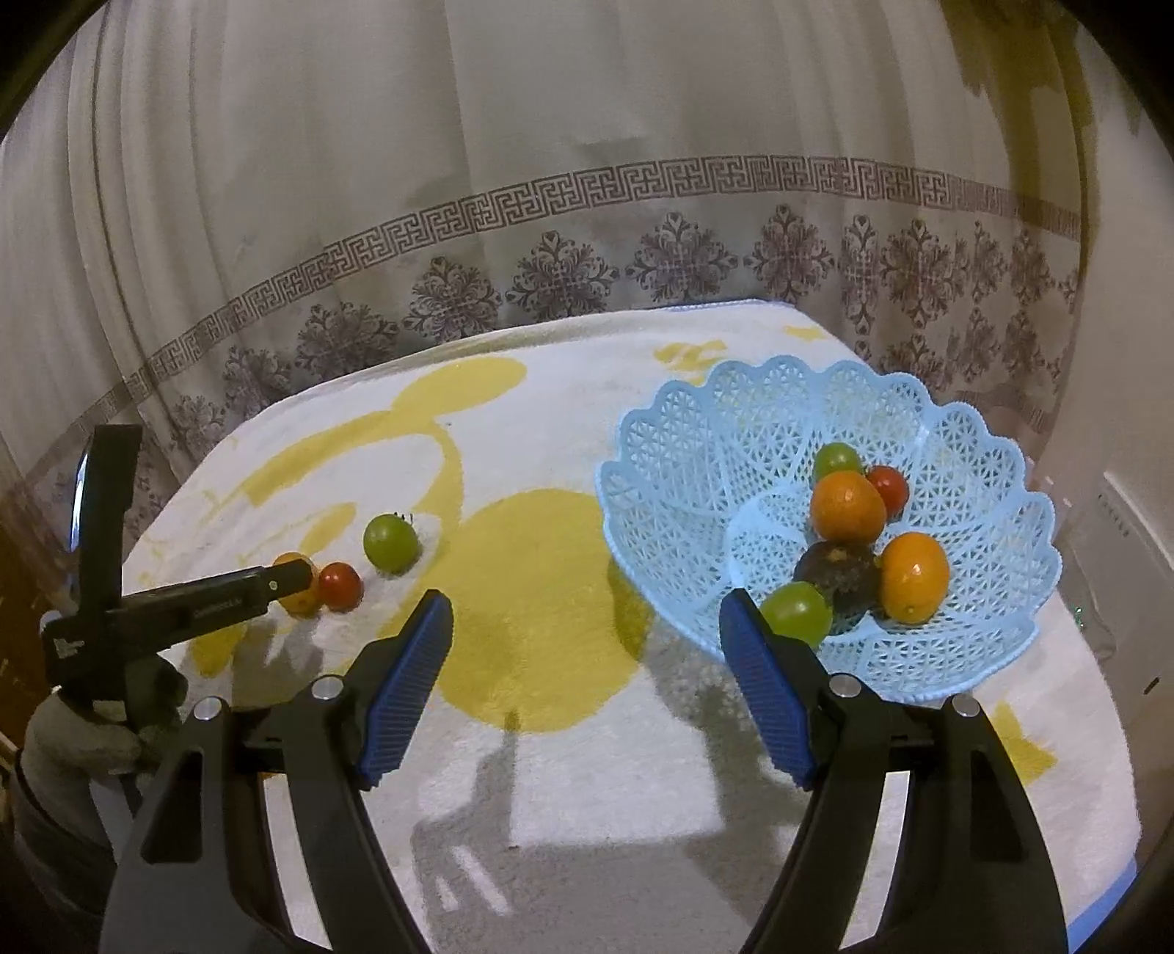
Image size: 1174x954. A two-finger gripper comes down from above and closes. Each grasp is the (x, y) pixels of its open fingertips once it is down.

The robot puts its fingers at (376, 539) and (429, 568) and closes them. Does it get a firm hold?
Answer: Yes

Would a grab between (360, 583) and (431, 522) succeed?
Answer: No

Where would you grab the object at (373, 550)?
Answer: [[362, 563], [439, 546]]

